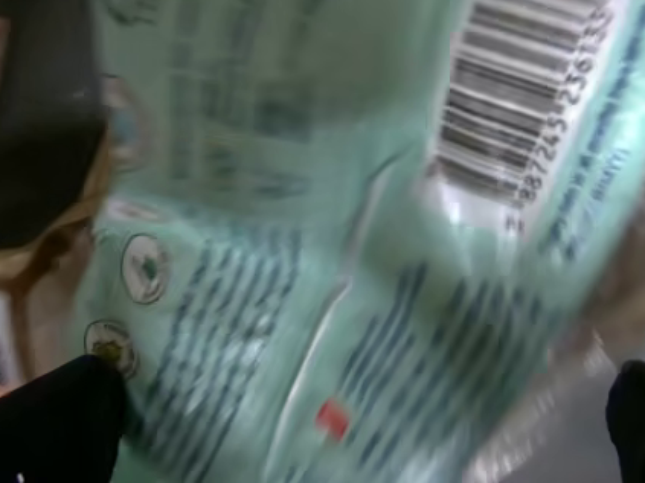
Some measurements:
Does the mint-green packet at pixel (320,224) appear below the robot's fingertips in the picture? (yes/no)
no
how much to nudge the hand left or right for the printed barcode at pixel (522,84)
right: 20 mm
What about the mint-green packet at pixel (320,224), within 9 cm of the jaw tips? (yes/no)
yes
